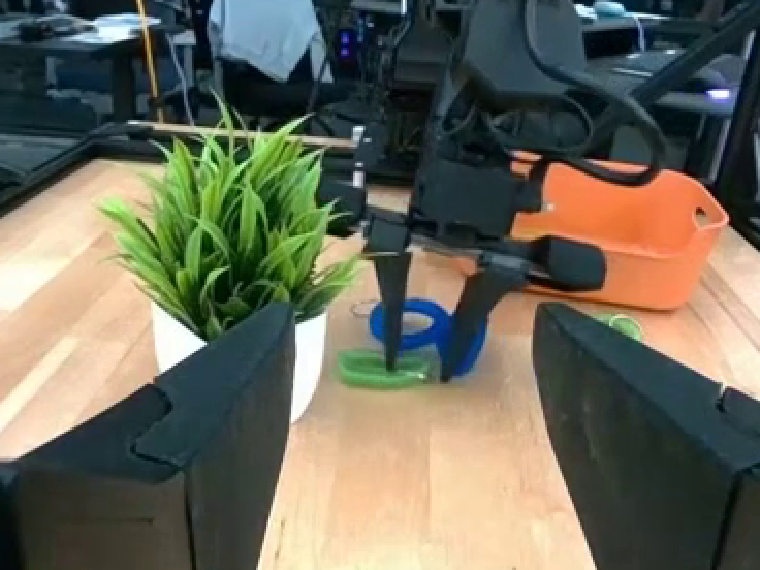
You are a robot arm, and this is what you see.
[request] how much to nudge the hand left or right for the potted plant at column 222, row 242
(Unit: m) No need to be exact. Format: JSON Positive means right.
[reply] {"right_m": -0.07}
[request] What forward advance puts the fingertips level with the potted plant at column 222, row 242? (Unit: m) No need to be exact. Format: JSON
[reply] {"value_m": 0.18}
